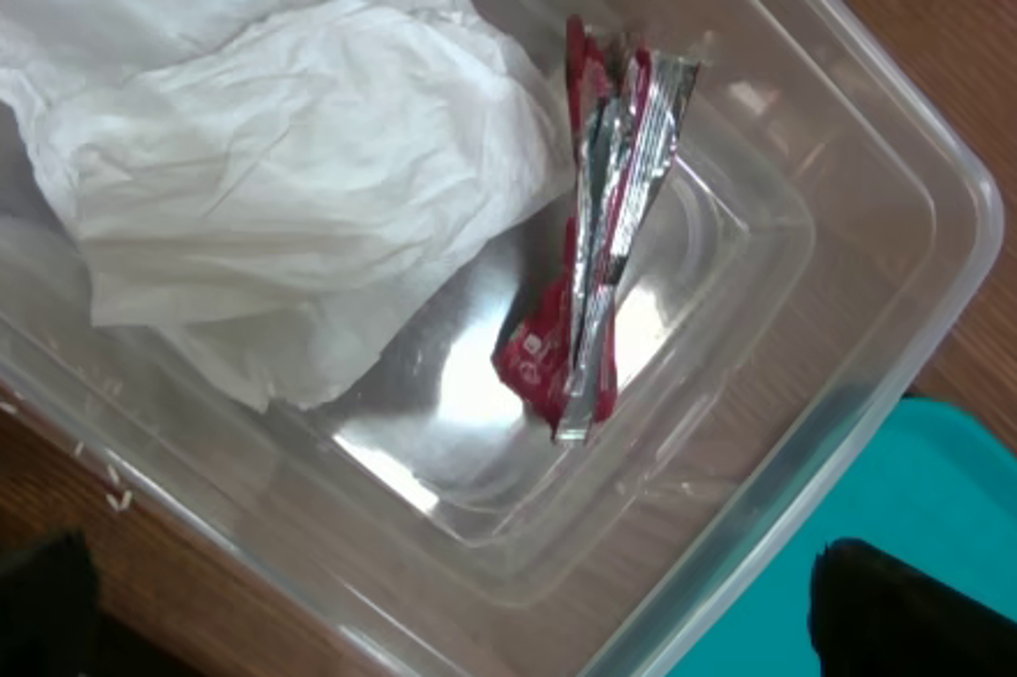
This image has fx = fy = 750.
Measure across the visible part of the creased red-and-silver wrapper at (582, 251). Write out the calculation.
Physical size ≈ 12.2 cm
Edge pixels: (543, 414), (634, 41)
Size in the image = √((634 − 543)² + (414 − 41)²) = 384 px
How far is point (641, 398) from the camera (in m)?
0.284
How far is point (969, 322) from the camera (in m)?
0.305
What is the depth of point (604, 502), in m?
0.284
